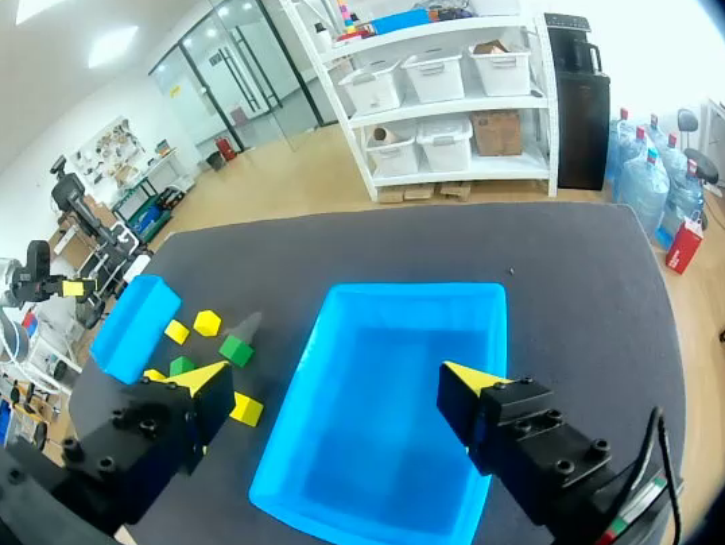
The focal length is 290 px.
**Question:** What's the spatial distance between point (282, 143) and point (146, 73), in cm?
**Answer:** 304.0 cm.

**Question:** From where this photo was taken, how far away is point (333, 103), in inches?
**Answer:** 52.4 in.

